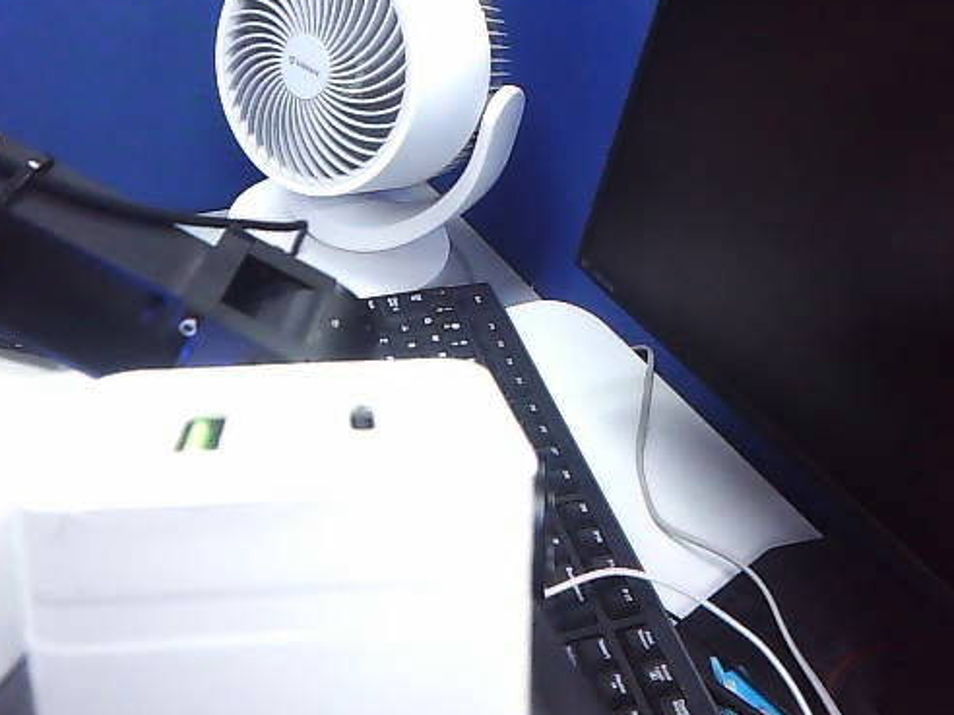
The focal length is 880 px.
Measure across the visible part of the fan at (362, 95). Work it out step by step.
Actual size ~ 25.4 cm
Endpoints: (222, 11), (498, 178)
Apparent size = sqrt((498 - 222)**2 + (178 - 11)**2) = 323 px
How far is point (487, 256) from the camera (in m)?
0.870
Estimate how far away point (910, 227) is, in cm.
38.6
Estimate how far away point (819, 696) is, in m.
0.498
